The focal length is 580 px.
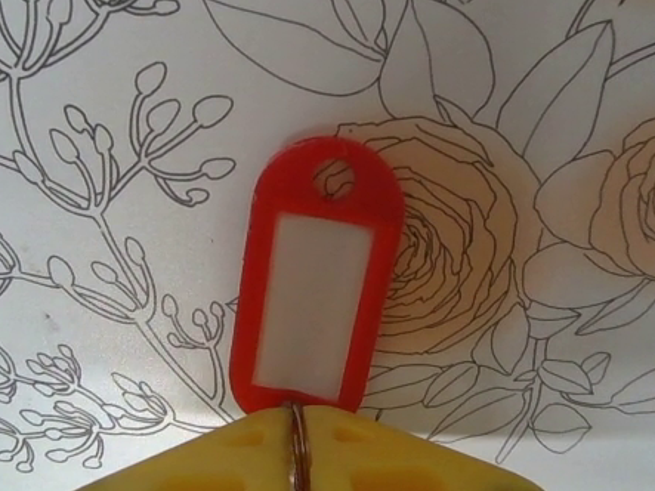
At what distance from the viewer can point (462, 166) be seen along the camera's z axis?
8.3 centimetres

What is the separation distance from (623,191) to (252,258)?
2.12 inches

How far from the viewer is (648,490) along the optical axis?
102 mm

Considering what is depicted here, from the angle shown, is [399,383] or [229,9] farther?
[399,383]

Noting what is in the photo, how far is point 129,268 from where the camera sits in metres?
0.091

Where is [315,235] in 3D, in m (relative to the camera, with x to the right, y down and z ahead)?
(-0.002, -0.001, 0.085)

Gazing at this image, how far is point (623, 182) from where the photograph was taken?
0.083 meters

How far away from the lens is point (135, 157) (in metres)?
0.084

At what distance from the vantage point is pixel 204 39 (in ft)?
0.254

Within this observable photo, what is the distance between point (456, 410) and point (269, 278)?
0.039m

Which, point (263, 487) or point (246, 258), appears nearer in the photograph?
point (263, 487)

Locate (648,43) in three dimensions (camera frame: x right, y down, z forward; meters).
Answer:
(0.042, -0.026, 0.075)

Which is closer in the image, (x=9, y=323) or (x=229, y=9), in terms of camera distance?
(x=229, y=9)

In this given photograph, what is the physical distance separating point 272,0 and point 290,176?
0.024 metres

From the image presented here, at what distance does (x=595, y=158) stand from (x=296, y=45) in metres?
0.044

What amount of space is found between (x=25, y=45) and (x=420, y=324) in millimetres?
72

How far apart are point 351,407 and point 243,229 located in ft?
0.112

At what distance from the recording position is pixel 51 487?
0.110 metres

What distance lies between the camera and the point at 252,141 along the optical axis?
0.083 metres

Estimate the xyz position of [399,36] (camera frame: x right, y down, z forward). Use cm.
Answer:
(1.0, -2.8, 7.6)

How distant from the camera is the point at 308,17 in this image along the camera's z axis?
76mm
